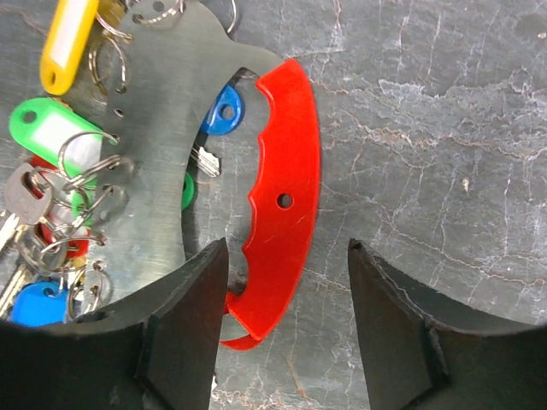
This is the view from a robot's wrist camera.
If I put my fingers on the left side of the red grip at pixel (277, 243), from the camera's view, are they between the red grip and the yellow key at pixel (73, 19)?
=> Yes.
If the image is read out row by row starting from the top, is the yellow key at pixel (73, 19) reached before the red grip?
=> Yes.
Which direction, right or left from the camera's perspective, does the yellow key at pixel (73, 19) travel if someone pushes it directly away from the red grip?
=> Left.
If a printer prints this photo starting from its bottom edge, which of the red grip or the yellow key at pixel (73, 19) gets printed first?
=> The red grip.
